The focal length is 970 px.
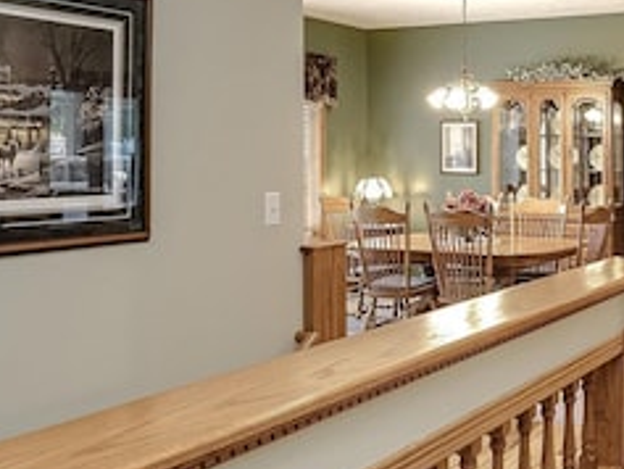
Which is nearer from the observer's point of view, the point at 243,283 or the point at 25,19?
the point at 25,19

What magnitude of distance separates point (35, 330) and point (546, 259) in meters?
3.98

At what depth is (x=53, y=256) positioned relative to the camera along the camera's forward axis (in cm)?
257

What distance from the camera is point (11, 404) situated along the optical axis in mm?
2457

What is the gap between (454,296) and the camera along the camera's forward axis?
5.83 metres

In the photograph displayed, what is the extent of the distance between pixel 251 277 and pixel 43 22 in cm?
100

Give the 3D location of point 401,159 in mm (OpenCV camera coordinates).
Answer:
(898, -737, 9686)

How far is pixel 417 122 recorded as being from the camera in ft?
31.4

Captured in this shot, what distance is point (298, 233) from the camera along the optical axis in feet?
11.1

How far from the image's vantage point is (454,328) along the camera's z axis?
67.8 inches

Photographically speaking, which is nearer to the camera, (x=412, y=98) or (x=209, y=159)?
(x=209, y=159)

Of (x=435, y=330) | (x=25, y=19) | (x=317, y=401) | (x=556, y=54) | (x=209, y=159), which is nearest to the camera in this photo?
(x=317, y=401)

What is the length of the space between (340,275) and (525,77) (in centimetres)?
575

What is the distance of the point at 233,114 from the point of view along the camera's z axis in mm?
3100

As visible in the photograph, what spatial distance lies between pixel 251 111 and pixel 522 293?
131cm

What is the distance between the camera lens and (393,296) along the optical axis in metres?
6.16

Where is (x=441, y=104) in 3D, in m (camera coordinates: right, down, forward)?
(1.08, -1.08, 8.08)

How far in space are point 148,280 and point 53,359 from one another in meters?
0.36

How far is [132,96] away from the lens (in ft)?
9.00

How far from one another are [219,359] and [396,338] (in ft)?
4.88

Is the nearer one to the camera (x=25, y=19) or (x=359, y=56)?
(x=25, y=19)

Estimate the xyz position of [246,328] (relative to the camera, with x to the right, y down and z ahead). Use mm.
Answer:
(-196, 298, 3160)

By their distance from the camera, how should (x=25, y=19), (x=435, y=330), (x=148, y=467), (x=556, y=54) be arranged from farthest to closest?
1. (x=556, y=54)
2. (x=25, y=19)
3. (x=435, y=330)
4. (x=148, y=467)
